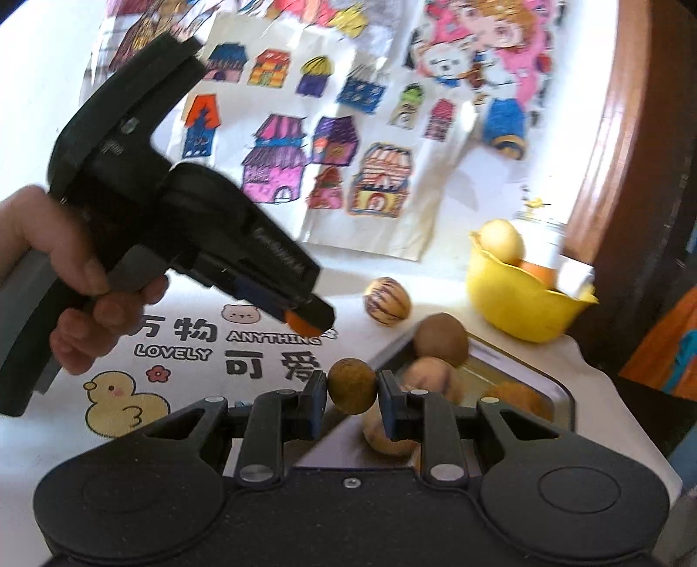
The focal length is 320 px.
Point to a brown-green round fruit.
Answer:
(350, 385)

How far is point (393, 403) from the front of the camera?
0.10 m

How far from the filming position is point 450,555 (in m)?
0.04

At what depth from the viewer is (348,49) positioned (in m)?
0.29

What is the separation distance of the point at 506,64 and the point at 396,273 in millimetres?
378

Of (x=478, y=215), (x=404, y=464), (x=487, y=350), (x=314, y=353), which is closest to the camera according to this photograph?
(x=404, y=464)

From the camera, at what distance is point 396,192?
41.6cm

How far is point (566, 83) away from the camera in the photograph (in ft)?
1.24

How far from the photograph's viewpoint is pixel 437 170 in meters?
0.42

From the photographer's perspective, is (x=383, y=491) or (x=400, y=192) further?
(x=400, y=192)

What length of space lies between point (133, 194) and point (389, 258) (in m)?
0.40

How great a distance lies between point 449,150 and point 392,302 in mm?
243

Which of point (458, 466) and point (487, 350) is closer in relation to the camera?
point (458, 466)

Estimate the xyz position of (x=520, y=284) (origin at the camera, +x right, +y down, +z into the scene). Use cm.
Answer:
(19.8, -2.0, 34.8)

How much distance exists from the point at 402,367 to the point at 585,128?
0.51 meters

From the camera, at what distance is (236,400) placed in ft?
0.70

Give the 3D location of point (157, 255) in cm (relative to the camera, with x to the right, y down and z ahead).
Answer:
(-9.3, -2.2, 13.4)

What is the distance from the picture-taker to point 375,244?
451 mm
